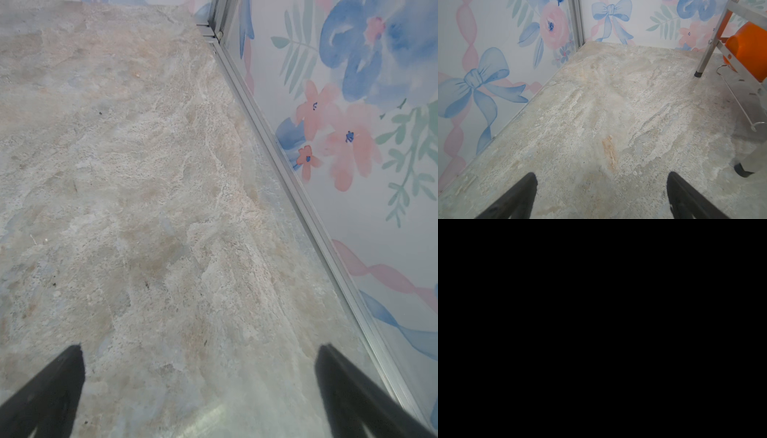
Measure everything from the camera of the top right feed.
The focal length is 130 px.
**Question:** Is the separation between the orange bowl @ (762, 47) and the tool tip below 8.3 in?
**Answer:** no

